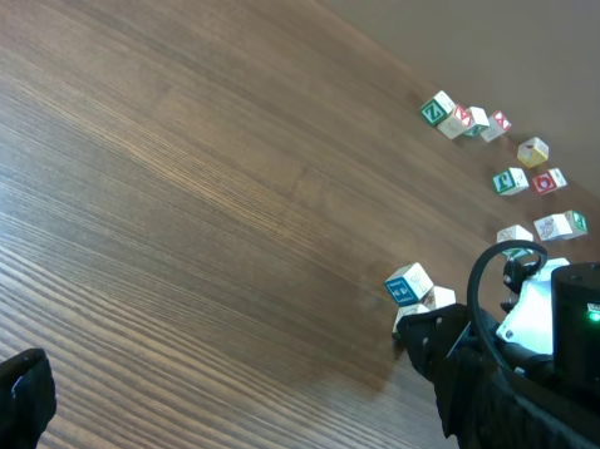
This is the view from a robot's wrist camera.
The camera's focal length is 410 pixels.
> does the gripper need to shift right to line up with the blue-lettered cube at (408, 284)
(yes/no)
yes
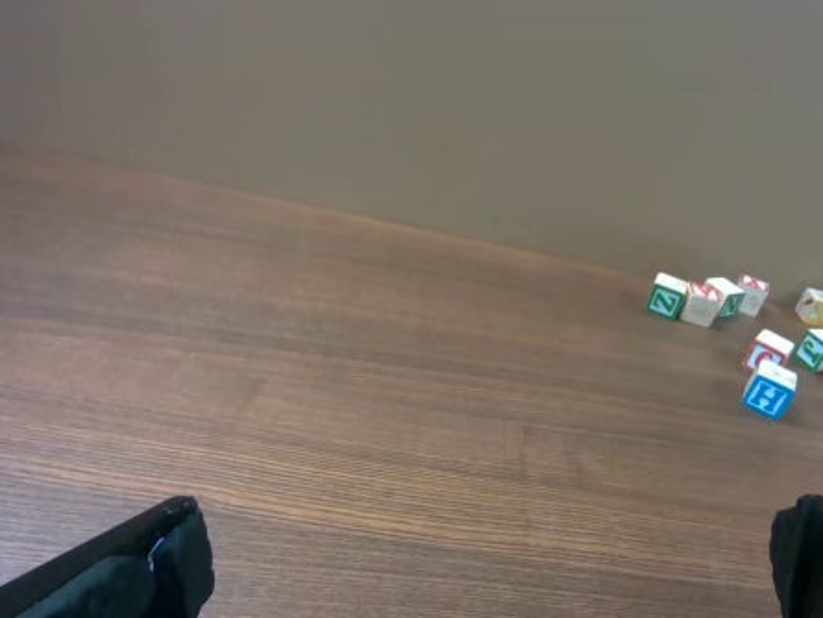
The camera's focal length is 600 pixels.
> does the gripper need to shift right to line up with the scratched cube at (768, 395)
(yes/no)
yes
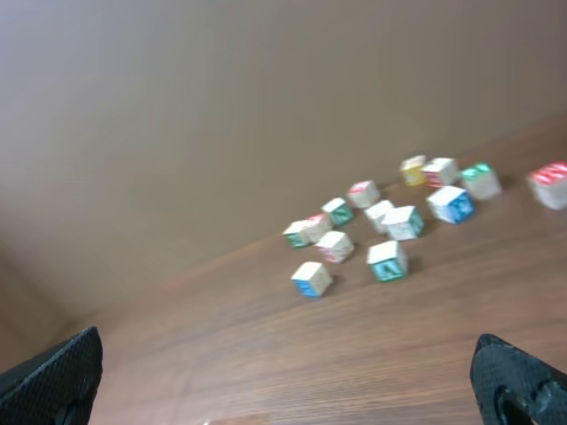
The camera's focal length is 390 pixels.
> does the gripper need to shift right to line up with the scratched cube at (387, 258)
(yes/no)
yes
